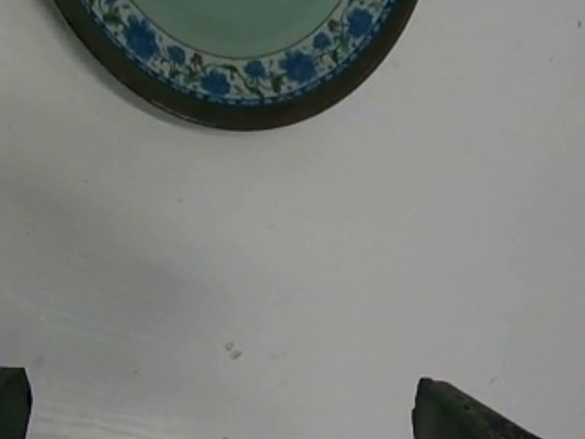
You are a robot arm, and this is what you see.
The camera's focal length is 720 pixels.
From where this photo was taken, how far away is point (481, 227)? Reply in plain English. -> Point (481, 227) sits 35 centimeters from the camera.
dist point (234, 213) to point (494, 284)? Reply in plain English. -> Taking depth into account, point (234, 213) and point (494, 284) are 15 centimeters apart.
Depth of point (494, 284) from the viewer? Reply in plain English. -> The distance from the camera to point (494, 284) is 36 centimeters.
